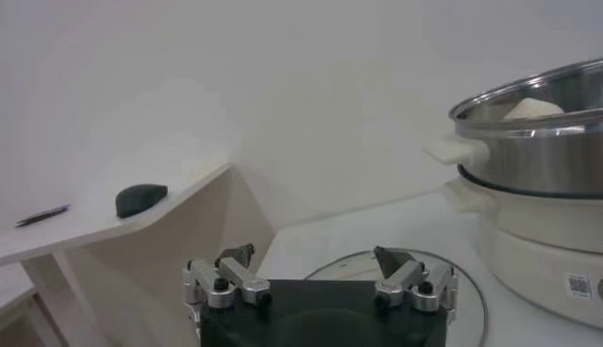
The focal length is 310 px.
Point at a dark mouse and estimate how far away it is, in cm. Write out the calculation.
Position in the image: (138, 196)
Edges: (116, 207), (166, 186)
Size in pixels = √((166 - 116)² + (207 - 186)²) = 54 px
Real size ≈ 9.1 cm
Distance = focal length · real size / size in pixels = 310 · 9.1 / 54 = 52.2 cm
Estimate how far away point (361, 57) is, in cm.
65.0
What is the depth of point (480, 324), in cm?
35.5
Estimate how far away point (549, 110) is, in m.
0.399
